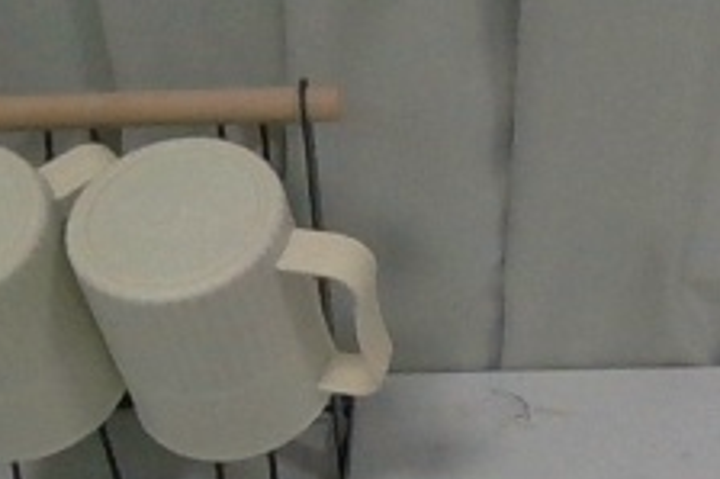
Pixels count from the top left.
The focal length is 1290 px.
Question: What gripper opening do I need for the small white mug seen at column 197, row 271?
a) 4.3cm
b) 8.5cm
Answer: b

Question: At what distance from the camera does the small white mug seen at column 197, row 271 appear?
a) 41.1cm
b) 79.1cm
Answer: a

